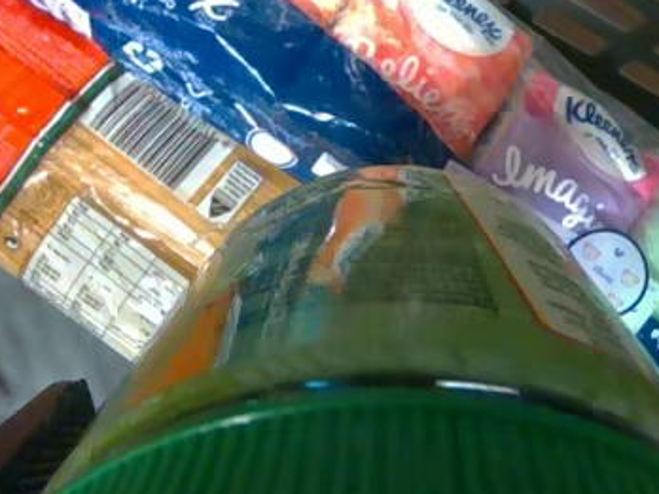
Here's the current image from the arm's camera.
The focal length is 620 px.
pixel (x=298, y=59) distance to camera ... 17.5 centimetres
estimated 3D distance, pixel (x=17, y=351) to pixel (x=55, y=137) ... 9.3 centimetres
estimated depth of pixel (x=17, y=351) ... 24.0 centimetres
viewer distance to pixel (x=298, y=76) ... 17.5 centimetres
sensor-to-pixel (x=201, y=8) distance ... 16.9 centimetres
